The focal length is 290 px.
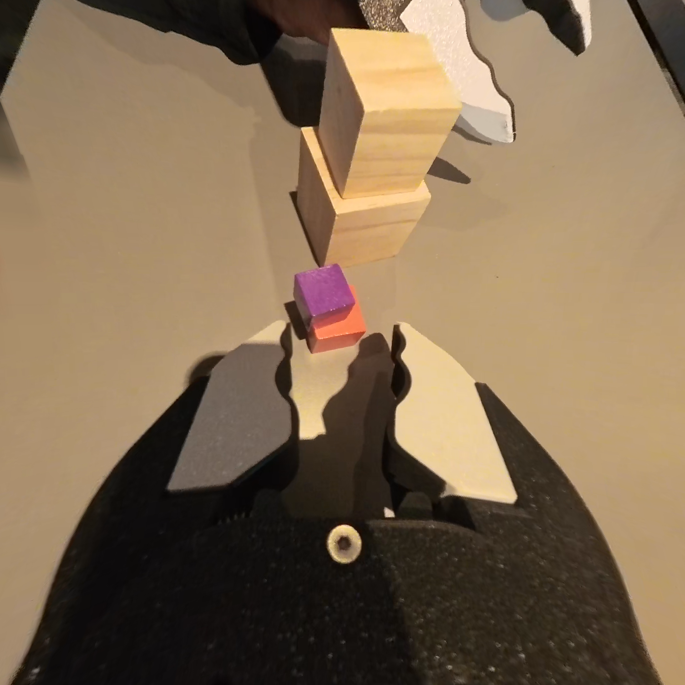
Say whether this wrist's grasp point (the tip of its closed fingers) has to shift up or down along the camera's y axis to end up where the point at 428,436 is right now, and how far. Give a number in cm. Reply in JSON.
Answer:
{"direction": "down", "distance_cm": 3.4}

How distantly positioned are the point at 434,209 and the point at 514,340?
10.6 centimetres

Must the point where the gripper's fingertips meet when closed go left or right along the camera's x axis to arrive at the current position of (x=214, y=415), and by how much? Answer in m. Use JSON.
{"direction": "left", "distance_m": 0.034}

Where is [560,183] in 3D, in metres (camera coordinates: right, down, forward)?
(0.182, -0.133, 0.240)

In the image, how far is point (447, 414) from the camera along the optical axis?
3.06 inches

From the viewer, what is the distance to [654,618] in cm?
15.2

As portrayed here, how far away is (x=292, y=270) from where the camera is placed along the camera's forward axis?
0.171 meters

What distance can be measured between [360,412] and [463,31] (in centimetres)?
20.6

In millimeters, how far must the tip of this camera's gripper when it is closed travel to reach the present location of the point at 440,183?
149

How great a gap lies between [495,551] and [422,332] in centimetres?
13.6

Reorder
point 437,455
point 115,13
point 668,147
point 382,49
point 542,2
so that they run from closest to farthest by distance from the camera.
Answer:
point 437,455 → point 382,49 → point 542,2 → point 115,13 → point 668,147

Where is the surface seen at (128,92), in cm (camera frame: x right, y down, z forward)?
(-13.8, -16.0, 18.5)

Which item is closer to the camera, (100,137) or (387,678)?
(387,678)

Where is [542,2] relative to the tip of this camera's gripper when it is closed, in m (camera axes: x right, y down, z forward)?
(0.109, -0.174, 0.013)

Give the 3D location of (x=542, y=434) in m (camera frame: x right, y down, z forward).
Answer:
(0.119, 0.055, 0.171)

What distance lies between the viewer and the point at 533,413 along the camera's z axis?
17.4 cm

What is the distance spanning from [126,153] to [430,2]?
0.184 m

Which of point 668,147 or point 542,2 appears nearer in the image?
point 542,2

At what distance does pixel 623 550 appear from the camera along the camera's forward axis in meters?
0.159

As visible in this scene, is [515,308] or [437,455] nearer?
[437,455]

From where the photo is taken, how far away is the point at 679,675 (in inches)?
5.73

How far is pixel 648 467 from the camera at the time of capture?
17.8cm

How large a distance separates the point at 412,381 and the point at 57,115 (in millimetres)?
254

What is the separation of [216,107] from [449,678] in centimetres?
27.5

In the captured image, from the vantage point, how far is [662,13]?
376mm

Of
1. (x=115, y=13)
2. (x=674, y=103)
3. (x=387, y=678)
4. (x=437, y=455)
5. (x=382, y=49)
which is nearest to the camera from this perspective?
(x=387, y=678)

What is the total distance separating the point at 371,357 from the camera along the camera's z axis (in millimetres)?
165
